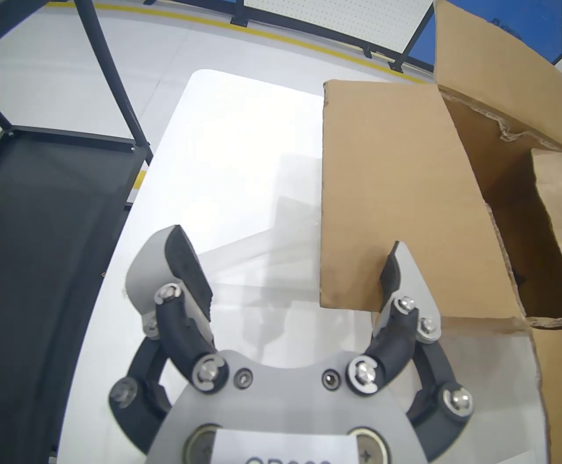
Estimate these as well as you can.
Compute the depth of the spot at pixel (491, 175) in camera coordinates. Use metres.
about 0.289 m
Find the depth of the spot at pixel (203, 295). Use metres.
about 0.101 m
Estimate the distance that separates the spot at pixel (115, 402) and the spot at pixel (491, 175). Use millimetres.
about 444 mm
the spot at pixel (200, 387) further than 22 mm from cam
yes
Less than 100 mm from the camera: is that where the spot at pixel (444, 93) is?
no
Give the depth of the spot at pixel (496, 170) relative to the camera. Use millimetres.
about 280 mm
